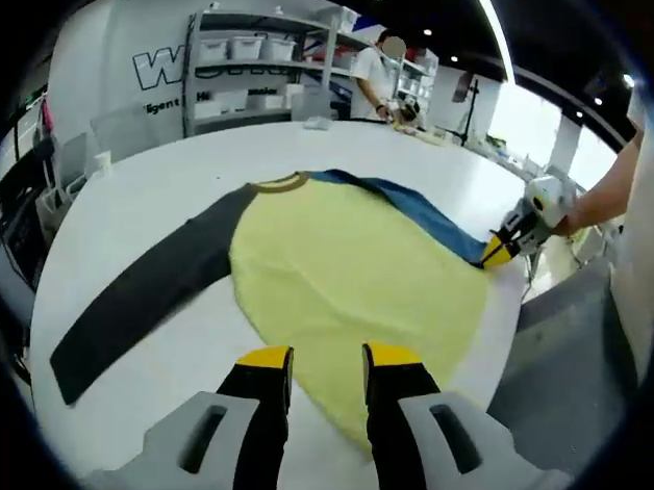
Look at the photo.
- Report the depth value at the point at (x=423, y=319). Measure in mm. A rough figure will do. Number only.
= 218
- Depth to the point at (x=342, y=212), please. Measure in mm. A rough figure will do. Number only.
= 361
- How far does the point at (x=311, y=400) lie from the point of view of this shot? Measure in mm. A rough figure will do. Number only.
= 147
